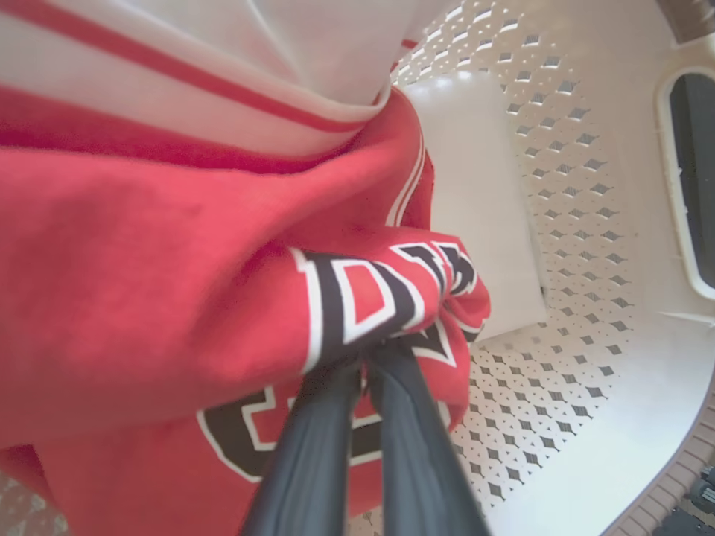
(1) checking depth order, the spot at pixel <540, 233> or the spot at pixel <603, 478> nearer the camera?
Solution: The spot at pixel <603, 478>, I think.
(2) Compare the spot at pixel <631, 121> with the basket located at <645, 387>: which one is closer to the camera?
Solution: The spot at pixel <631, 121> is closer.
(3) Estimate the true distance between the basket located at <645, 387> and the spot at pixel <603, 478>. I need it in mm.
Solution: They're about 49 millimeters apart.
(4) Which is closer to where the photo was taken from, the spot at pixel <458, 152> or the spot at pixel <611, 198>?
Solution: Pretty sure it's the spot at pixel <611, 198>.
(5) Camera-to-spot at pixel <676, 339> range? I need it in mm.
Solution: Its depth is about 162 millimeters.
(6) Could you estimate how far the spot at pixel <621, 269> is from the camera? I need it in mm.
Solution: Close to 174 millimeters.
